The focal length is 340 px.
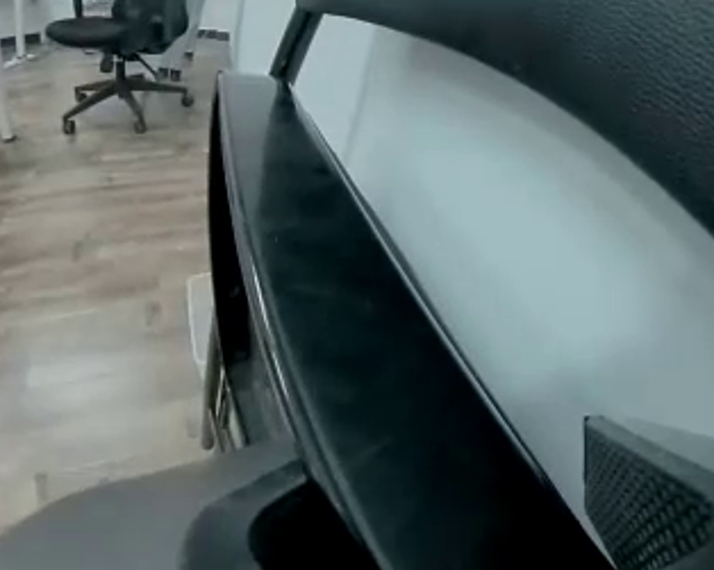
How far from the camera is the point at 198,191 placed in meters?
1.424

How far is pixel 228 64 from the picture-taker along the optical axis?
8.009 feet

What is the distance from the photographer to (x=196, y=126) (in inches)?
69.77

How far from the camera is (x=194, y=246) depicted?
123.9 centimetres

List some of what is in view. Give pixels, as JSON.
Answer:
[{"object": "thin black seat panel", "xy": [369, 384]}]

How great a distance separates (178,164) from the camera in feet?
5.027
